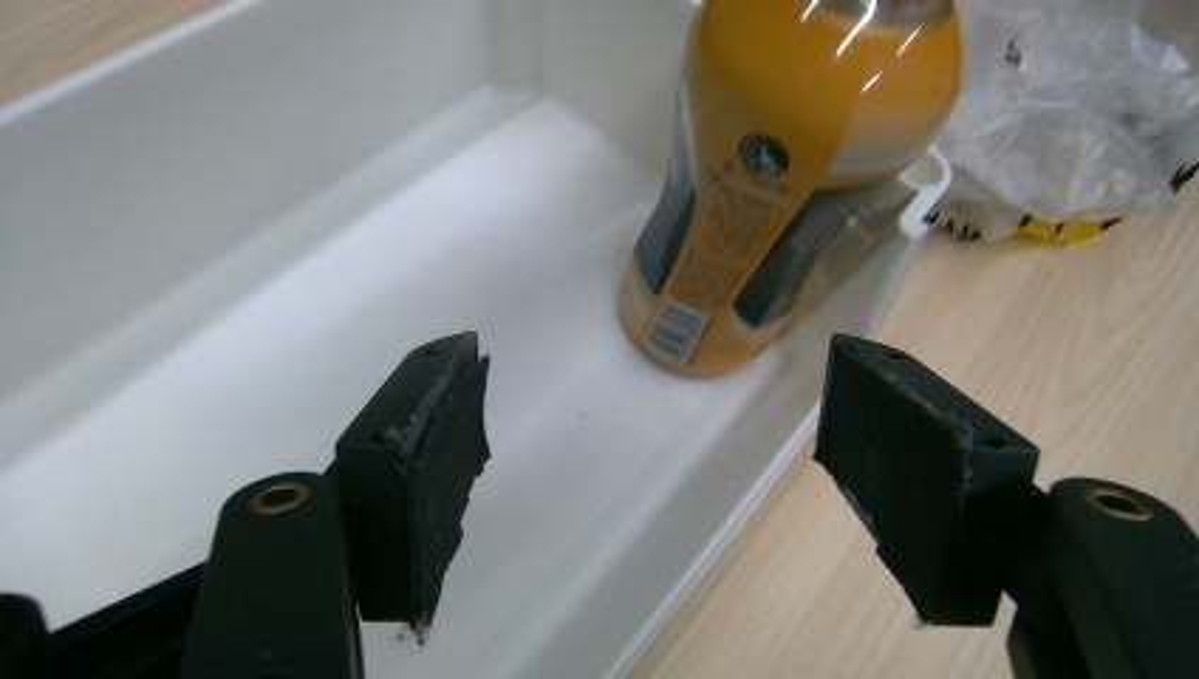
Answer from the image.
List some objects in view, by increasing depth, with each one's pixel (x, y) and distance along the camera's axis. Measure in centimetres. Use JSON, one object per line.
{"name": "orange plastic bottle", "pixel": [790, 111], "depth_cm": 11.9}
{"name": "clear plastic bag", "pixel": [1070, 120], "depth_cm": 20.5}
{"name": "white plastic tray", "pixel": [219, 236], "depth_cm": 22.0}

